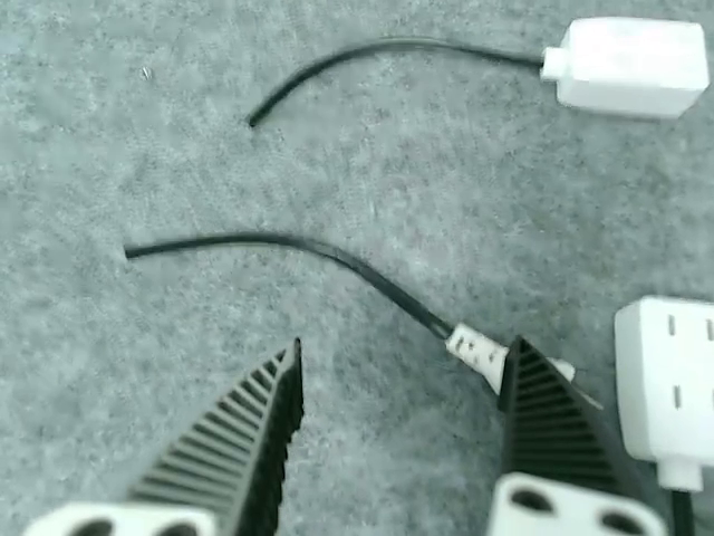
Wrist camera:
> Tell me which of the surface at (690, 385) and the surface at (235, 287) is more distant from the lens.
The surface at (235, 287)
> Estimate the true distance between the surface at (37, 190) and the white socket near (667, 374).
Around 20.3 cm
> What's the depth of the surface at (606, 289) in this frame?
Around 16.4 cm
> How much is the distance from the surface at (271, 265) to the surface at (235, 287)?
Around 1.4 cm
> What depth would a depth sensor at the camera report for the white socket near (667, 374)?
Around 13.6 cm
> For this image, determine the depth of the surface at (37, 190).
Around 17.5 cm
